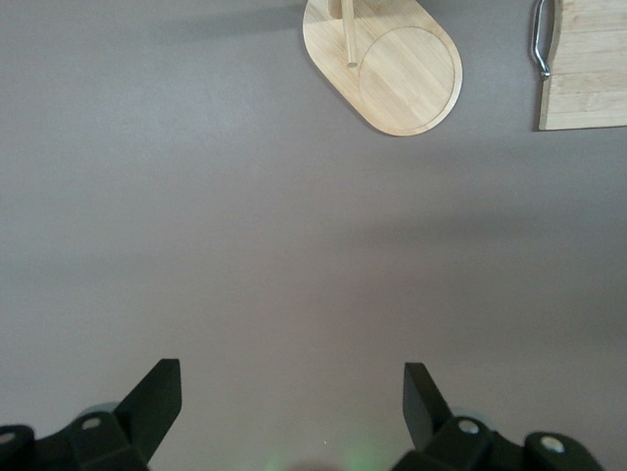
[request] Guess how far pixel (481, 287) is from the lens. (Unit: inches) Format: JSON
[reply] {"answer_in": 21.9}
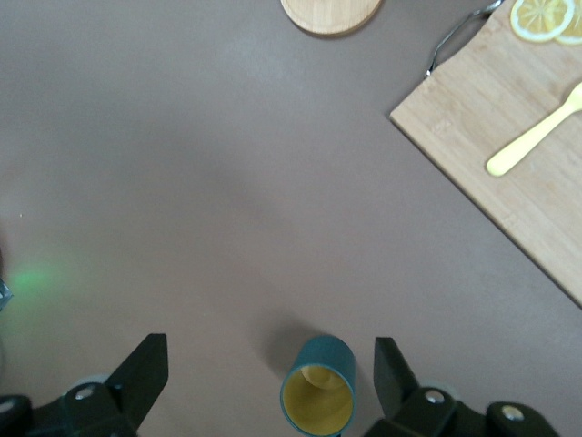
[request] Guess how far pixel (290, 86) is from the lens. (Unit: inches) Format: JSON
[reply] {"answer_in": 18.2}
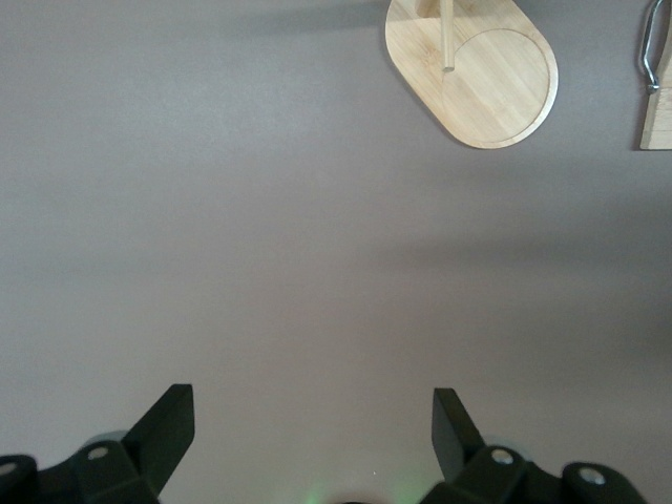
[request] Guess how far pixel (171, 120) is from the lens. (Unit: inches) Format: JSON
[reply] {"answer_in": 19.9}
